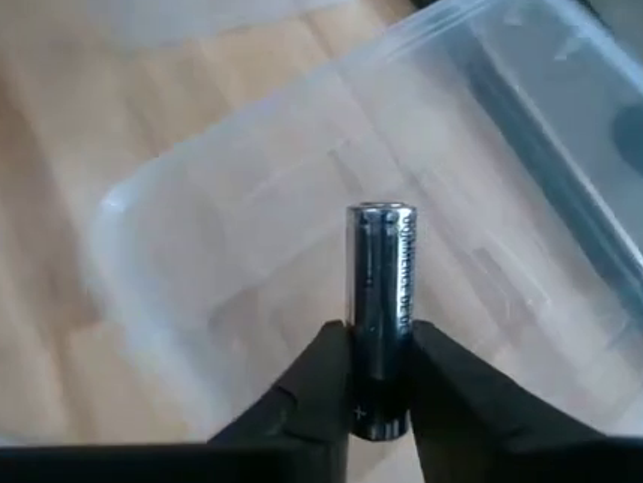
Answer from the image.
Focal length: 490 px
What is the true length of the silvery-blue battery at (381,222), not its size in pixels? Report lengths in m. 0.05 m
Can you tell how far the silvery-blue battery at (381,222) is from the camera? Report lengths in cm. 9 cm
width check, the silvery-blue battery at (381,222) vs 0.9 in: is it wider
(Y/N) N
